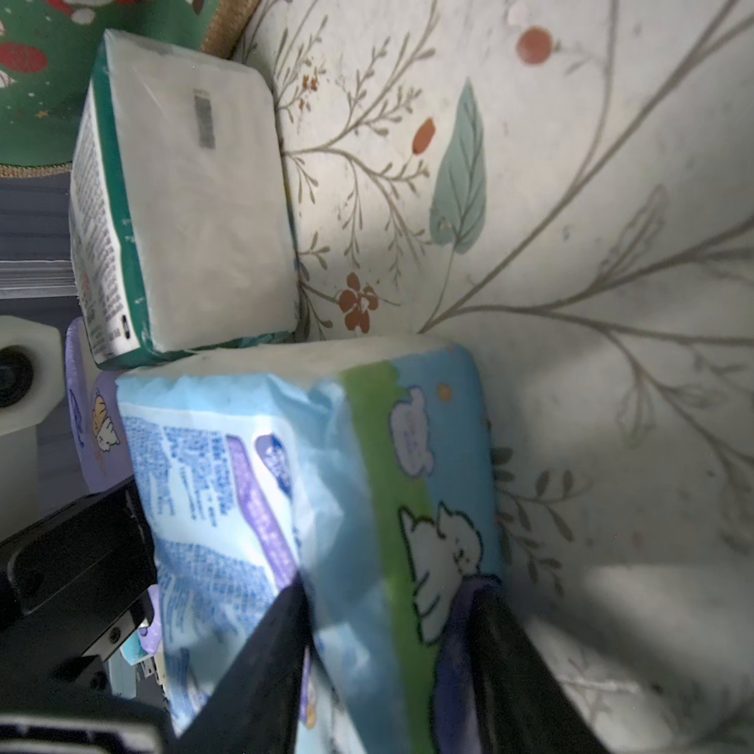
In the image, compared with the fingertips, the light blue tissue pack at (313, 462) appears higher.
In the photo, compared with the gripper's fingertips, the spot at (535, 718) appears lower.
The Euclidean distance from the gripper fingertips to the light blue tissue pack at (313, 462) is 45 millimeters.
